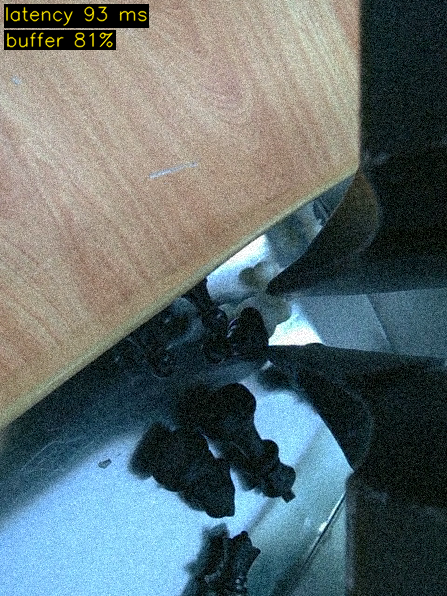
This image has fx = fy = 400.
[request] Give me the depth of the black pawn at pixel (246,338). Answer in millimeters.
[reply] 134 mm
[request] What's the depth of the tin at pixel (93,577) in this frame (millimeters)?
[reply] 105 mm
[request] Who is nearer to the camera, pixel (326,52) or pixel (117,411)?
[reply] Pixel (117,411)
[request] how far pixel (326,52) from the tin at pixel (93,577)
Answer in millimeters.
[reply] 256 mm
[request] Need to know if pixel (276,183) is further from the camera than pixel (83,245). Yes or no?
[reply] Yes
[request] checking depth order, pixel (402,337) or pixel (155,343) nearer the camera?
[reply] Pixel (155,343)
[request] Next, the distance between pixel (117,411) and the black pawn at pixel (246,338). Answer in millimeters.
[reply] 46 mm
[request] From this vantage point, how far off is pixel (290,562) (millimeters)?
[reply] 141 mm
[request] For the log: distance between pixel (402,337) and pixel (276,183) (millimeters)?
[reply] 99 mm
